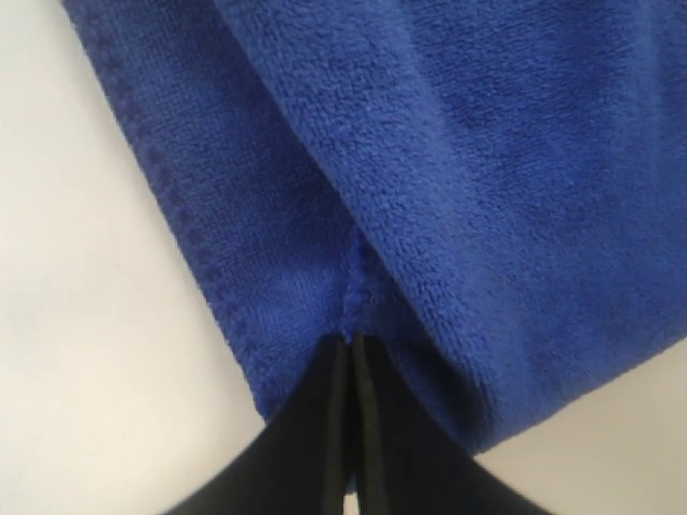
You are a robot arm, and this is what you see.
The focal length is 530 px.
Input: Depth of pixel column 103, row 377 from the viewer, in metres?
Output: 0.135
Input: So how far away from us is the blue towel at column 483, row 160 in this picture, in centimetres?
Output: 12.8
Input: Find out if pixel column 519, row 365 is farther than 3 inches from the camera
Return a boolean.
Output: True
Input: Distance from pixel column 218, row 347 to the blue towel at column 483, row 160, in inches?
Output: 3.3
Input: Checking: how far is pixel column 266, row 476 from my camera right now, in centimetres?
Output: 6.7
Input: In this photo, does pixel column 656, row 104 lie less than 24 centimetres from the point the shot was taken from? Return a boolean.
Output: True
